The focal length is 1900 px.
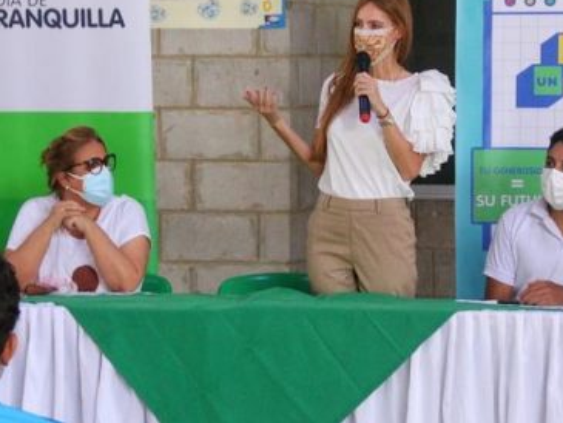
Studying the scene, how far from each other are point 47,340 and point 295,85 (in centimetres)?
250

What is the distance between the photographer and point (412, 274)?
615 cm

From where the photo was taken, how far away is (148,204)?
20.5 ft

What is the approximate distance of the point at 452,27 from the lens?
8.02 metres

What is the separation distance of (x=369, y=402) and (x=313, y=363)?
179 mm

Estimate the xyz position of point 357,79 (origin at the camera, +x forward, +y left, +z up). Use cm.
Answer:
(587, -23, 41)

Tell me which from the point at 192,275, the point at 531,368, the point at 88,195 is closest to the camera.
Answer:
the point at 531,368

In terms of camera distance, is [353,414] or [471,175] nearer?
[353,414]

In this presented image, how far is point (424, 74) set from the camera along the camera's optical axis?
604cm

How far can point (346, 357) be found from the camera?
4997mm

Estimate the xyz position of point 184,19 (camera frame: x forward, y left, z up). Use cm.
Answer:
(744, 38, 75)

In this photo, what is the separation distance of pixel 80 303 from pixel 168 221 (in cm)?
241

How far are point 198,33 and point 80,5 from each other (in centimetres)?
117

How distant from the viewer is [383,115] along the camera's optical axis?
5889 millimetres

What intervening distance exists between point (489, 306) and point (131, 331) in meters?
0.96

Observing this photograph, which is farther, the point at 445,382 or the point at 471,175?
the point at 471,175

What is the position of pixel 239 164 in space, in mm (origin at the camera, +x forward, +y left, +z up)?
(7494, 164, 186)

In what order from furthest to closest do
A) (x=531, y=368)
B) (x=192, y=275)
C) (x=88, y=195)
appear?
(x=192, y=275) > (x=88, y=195) > (x=531, y=368)

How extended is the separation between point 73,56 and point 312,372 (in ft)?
5.89

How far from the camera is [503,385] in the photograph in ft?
16.3

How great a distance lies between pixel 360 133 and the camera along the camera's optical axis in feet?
19.7

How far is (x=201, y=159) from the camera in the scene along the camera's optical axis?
24.7 feet

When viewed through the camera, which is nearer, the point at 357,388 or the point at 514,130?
the point at 357,388
